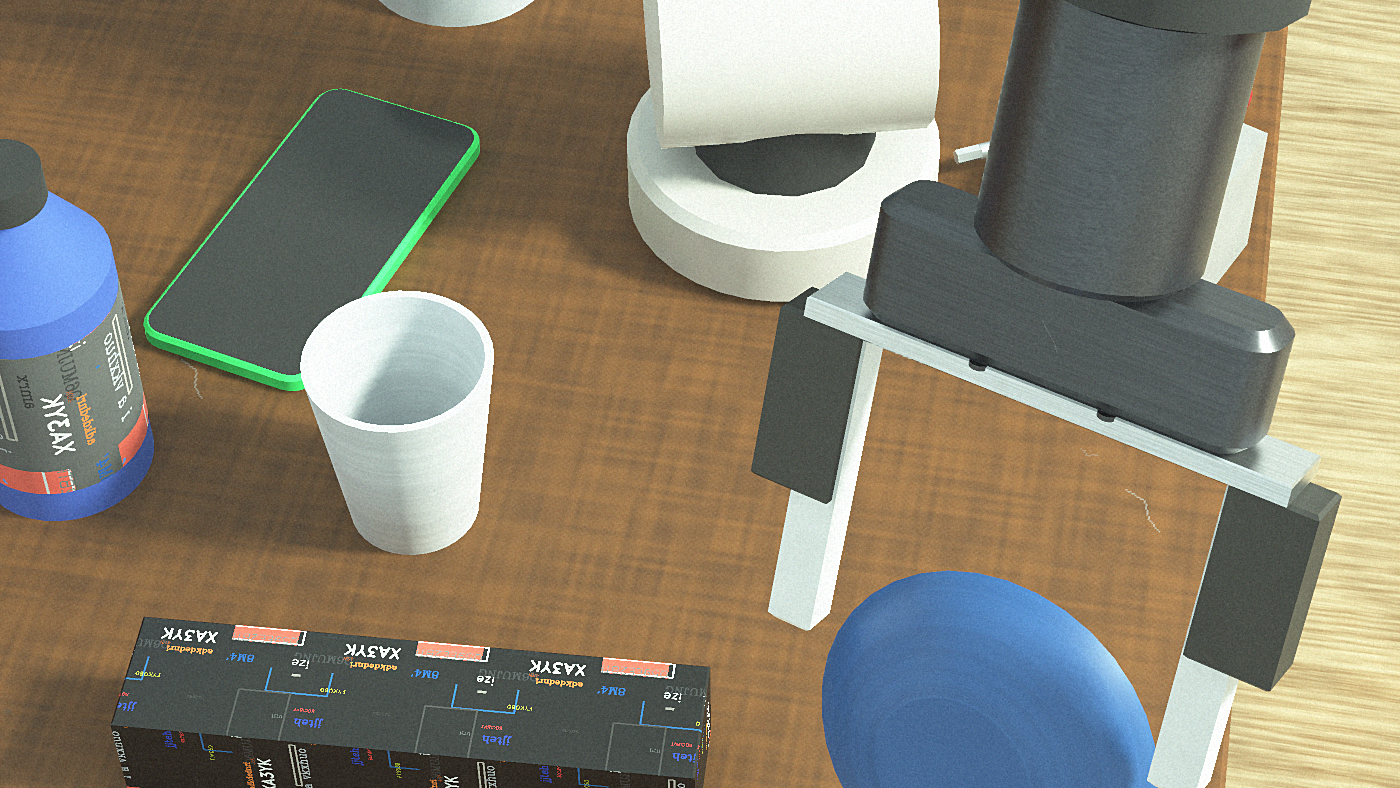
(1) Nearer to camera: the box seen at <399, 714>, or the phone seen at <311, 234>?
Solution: The box.
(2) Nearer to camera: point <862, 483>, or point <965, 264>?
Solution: Point <965, 264>.
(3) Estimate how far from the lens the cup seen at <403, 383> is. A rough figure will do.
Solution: 1035 mm.
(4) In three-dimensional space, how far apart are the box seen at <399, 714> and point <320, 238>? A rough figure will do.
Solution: 253 mm.
